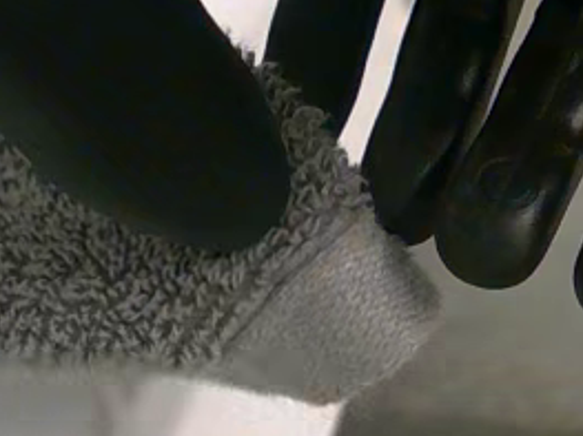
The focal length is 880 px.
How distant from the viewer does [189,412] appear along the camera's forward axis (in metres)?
0.29

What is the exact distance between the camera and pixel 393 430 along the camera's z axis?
3.052 feet

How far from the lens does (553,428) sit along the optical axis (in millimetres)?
864

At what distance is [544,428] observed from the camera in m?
0.87

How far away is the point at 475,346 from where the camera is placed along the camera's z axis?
827 mm

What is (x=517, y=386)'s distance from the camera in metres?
0.84

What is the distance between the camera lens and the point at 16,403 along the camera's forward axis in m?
0.24

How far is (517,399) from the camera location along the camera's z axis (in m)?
0.85
